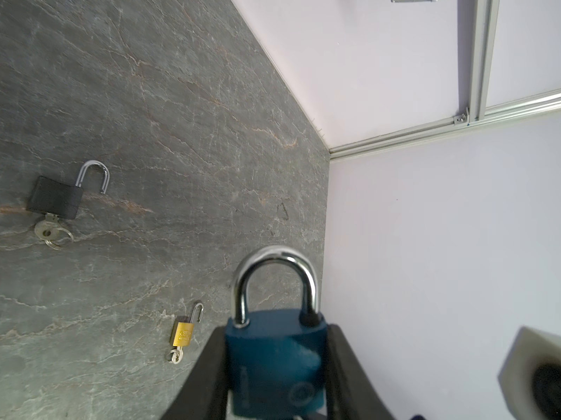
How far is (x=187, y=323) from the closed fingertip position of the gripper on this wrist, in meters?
0.242

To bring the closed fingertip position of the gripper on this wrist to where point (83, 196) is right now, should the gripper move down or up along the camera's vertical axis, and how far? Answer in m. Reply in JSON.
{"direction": "up", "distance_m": 0.062}

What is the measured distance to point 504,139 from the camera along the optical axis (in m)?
0.609

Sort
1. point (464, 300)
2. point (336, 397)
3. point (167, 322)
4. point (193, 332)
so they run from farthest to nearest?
point (464, 300) → point (193, 332) → point (167, 322) → point (336, 397)

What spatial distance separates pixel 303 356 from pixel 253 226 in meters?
0.356

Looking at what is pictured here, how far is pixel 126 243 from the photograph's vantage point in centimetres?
25.0

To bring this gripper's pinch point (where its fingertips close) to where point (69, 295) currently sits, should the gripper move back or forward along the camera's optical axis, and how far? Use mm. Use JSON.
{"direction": "forward", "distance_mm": 111}

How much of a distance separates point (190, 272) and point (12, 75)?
245 millimetres

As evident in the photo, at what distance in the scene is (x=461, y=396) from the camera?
50.0 cm

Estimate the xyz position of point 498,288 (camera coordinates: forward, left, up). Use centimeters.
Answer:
(52.5, -46.5, -15.7)

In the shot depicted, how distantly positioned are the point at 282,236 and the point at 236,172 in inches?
6.89

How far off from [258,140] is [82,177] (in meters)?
0.307

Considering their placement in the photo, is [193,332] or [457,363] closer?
[193,332]

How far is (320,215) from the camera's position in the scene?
0.694 metres

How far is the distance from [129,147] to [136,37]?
0.432ft

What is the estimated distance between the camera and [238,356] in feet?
0.264

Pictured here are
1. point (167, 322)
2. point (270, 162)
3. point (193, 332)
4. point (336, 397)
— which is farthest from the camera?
point (270, 162)

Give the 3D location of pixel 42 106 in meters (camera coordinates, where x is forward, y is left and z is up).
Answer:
(0.201, 0.212, 0.086)

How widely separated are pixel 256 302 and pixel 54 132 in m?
0.347

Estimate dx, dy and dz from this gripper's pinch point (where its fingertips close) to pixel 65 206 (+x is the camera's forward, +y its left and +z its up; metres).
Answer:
(0.105, 0.186, 0.052)

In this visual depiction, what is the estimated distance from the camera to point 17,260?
0.594ft

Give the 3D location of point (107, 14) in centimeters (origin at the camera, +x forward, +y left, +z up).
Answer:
(25.1, 19.2, 20.3)

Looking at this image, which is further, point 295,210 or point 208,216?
point 295,210

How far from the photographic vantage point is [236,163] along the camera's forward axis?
16.09 inches

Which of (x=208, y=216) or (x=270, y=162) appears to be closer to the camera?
(x=208, y=216)

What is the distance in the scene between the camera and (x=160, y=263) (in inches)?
11.00

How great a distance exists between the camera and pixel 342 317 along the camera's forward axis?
65.6cm
